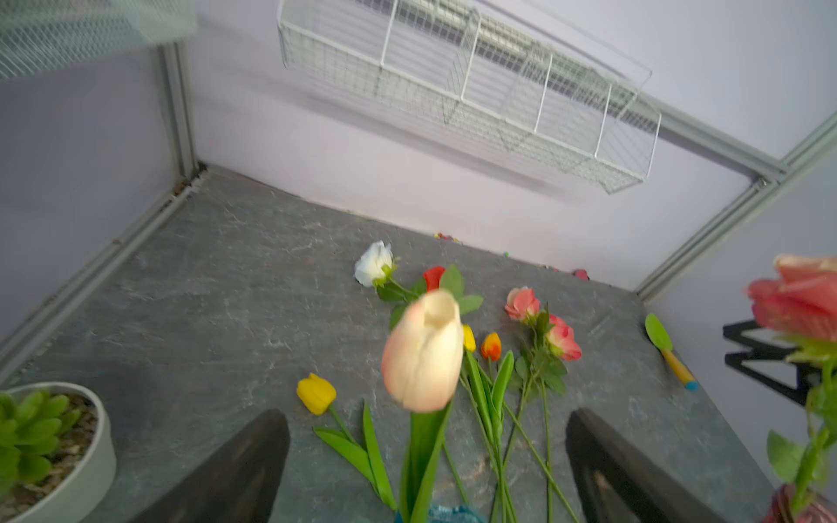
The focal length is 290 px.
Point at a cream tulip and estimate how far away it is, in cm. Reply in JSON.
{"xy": [423, 351], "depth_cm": 10.5}
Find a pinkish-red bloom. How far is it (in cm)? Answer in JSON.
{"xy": [521, 302], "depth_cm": 57.3}
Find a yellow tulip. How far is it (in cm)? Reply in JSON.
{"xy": [315, 391], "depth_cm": 34.5}
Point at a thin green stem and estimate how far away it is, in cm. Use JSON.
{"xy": [332, 411], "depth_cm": 35.1}
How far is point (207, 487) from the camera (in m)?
0.068
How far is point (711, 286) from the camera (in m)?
0.729
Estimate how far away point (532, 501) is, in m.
0.374
